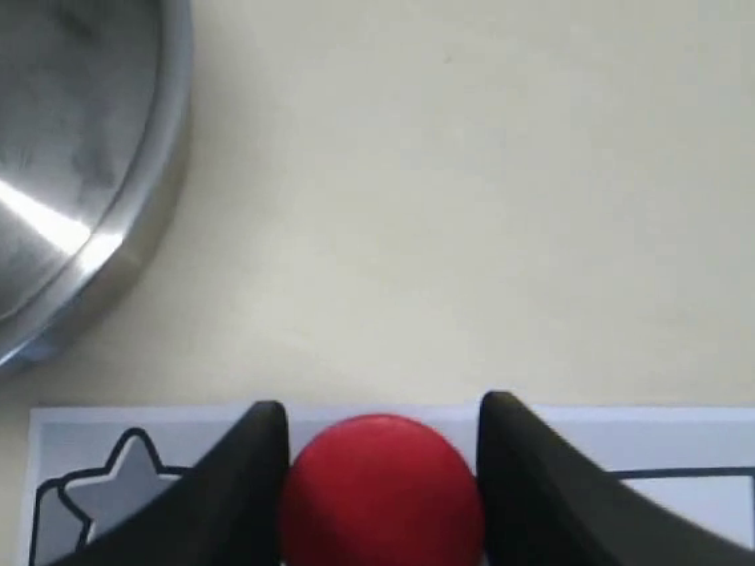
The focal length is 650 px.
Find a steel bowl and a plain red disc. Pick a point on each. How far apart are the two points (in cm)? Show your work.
Steel bowl: pixel (60, 96), depth ≈ 20.7 cm
Plain red disc: pixel (382, 518), depth ≈ 10.0 cm
Offset across the image ≈ 13.6 cm
Depth offset = 20.7 - 10.0 = 10.7 cm
Total distance = √(offset across the image² + depth offset²) = √(13.6² + 10.7²) = 17.3 cm
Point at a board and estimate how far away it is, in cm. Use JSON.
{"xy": [707, 464], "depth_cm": 17.5}
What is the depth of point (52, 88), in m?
0.21
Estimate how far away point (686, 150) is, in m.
0.20
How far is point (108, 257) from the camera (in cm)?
15.0
